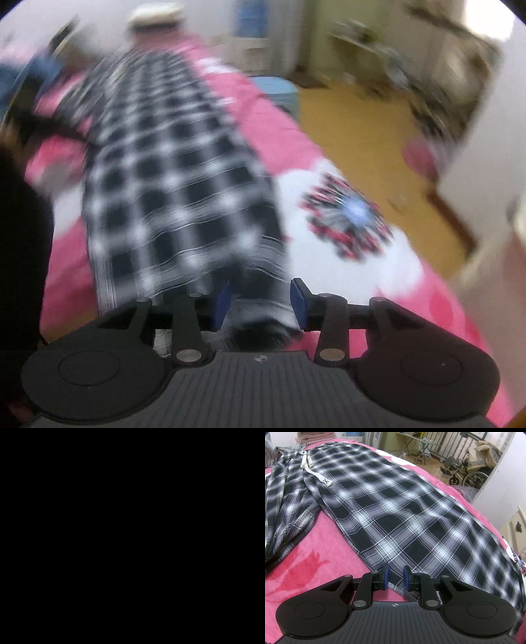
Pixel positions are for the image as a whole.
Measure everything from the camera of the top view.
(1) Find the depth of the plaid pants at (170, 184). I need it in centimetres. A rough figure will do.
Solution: 26 cm
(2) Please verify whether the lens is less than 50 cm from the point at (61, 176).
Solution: yes
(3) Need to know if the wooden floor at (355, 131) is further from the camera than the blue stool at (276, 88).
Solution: yes
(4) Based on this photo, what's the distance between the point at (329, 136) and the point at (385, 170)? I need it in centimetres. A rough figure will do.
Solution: 35 cm
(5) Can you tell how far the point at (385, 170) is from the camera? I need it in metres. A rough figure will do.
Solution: 1.09 m
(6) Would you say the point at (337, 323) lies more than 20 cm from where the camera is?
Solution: no
